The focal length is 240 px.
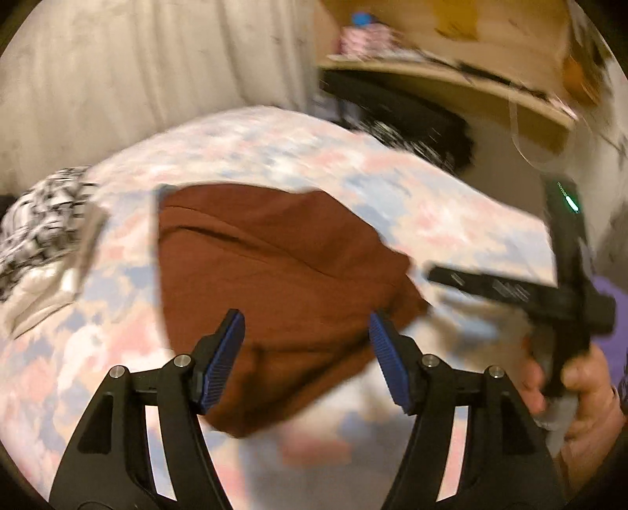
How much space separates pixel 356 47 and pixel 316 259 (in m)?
1.268

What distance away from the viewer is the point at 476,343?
218 mm

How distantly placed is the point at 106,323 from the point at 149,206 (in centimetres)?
31.3

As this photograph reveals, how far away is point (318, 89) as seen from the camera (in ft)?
4.218

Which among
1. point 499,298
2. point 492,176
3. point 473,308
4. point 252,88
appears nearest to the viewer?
point 499,298

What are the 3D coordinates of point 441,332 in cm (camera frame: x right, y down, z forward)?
(15.1, 9.5, 23.7)

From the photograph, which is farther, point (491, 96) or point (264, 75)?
point (264, 75)

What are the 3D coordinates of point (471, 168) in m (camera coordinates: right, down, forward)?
(0.796, -0.396, 0.954)

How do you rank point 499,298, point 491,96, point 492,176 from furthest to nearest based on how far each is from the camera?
1. point 492,176
2. point 491,96
3. point 499,298

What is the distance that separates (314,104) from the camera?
1.339m

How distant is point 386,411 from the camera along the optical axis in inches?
7.11

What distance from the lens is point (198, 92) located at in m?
1.055

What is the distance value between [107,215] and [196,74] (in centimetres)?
102.4

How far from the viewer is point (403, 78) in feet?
2.937

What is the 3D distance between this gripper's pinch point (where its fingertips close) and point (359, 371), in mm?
128

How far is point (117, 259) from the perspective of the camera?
345mm

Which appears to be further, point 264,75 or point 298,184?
point 264,75

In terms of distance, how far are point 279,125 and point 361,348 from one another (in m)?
0.843

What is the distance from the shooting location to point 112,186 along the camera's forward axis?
23.65 inches

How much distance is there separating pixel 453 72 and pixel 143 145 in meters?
1.415

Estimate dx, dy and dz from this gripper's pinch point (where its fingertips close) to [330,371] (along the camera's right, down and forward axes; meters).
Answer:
(0.020, 0.079, 0.075)

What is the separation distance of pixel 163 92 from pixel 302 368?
1.439m

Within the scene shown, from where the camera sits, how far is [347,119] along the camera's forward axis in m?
1.217

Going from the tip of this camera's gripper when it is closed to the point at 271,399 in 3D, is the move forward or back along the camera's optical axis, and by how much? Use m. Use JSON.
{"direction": "forward", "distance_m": 0.047}

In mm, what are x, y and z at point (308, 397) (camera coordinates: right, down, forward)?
(-1, 136, 194)

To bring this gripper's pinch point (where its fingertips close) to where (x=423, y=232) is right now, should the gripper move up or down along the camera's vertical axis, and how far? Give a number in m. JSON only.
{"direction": "up", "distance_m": 0.064}

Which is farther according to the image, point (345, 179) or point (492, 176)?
point (492, 176)
